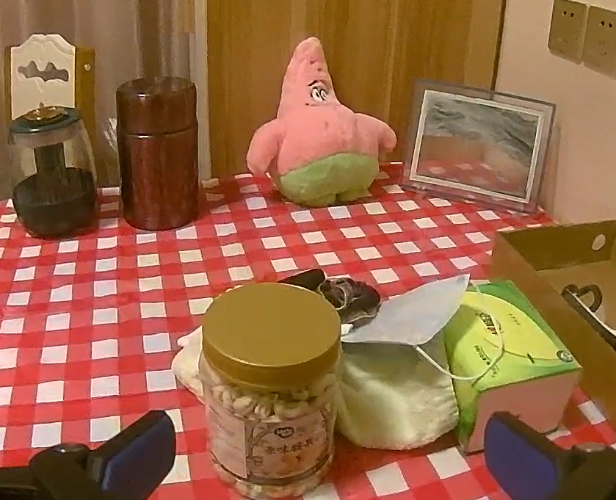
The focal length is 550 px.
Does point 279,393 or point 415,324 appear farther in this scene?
point 415,324

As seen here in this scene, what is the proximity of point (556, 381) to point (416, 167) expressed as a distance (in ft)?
1.615

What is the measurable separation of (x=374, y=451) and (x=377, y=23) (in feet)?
2.137

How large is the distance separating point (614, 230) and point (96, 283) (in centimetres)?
66.2

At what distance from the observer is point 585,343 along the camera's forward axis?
1.513ft

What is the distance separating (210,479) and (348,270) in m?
0.326

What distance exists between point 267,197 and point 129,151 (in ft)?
0.729

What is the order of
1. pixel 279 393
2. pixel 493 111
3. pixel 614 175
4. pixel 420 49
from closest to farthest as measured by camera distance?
pixel 279 393
pixel 614 175
pixel 493 111
pixel 420 49

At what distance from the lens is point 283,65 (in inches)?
32.10

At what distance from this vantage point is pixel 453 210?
792 millimetres

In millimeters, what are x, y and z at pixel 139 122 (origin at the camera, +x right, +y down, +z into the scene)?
(-216, -165, 671)

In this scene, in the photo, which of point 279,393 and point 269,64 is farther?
point 269,64

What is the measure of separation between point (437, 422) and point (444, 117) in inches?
20.36

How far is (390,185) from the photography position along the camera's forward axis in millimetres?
860

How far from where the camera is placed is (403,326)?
420mm

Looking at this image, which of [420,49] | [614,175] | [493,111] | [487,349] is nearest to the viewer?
[487,349]

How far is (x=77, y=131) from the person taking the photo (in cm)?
69.6

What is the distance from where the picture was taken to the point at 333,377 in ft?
1.171

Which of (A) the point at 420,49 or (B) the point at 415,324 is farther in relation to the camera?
(A) the point at 420,49

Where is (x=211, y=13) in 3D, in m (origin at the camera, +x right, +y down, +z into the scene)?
(-0.142, -0.347, 0.748)

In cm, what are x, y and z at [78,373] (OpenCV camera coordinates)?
(-22.6, 11.7, 49.9)

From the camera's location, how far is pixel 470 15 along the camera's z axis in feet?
2.751

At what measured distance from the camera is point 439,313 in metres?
0.407
